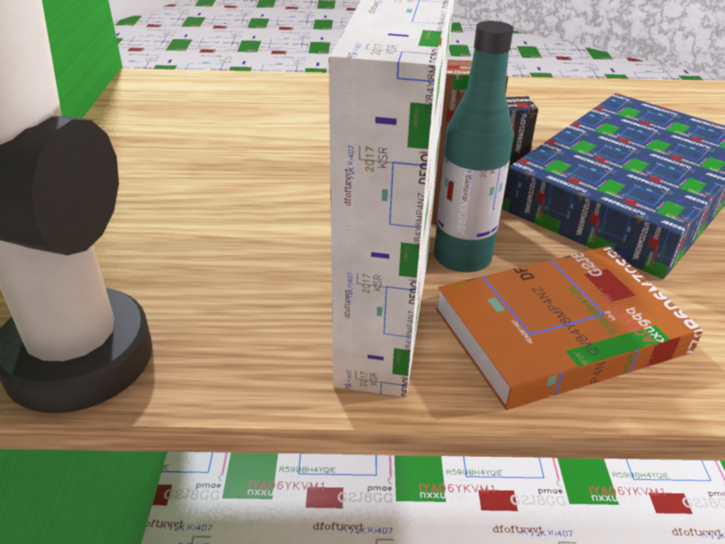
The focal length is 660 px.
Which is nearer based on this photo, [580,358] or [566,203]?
[580,358]

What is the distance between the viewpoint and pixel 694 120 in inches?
32.00

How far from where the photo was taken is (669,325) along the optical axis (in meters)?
0.564

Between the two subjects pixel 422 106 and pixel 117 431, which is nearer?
pixel 422 106

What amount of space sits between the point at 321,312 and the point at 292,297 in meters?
0.036

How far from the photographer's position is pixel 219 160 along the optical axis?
825mm

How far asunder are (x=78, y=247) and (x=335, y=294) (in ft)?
0.582

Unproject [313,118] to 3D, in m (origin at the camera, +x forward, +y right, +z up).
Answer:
(0.922, -0.068, 0.213)

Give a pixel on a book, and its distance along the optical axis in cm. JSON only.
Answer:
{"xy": [563, 325], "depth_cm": 56.2}

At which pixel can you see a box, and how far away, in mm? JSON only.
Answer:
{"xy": [625, 181], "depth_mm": 694}

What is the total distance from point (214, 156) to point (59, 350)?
1.289 ft

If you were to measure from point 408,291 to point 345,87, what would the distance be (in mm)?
152

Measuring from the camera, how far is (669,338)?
55.2 cm

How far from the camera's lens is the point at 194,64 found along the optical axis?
9.712ft

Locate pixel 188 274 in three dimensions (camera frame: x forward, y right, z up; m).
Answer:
(0.648, -0.170, -0.002)

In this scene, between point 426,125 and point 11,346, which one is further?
point 11,346

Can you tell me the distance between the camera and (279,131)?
2.919ft

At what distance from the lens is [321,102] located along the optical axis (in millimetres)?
964

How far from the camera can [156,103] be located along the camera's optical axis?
3.117ft
